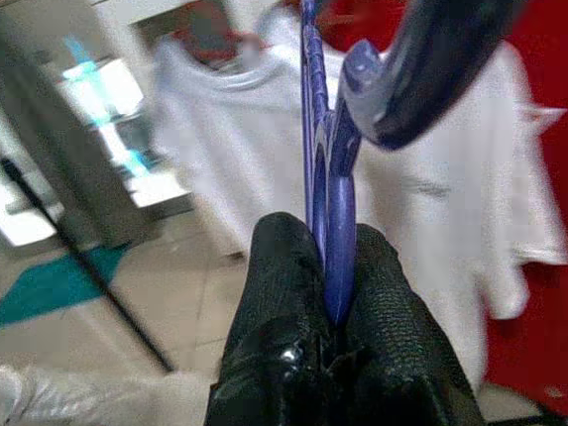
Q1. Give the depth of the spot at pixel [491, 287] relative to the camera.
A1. 47.6cm or so.

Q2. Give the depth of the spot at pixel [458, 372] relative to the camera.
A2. 5.8cm or so.

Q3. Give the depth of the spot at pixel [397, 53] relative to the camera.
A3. 6.5cm or so.

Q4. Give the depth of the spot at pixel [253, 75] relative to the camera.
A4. 41.9cm or so.

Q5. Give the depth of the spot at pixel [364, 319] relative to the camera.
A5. 6.3cm or so.

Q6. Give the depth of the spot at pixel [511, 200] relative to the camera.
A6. 40.4cm or so.

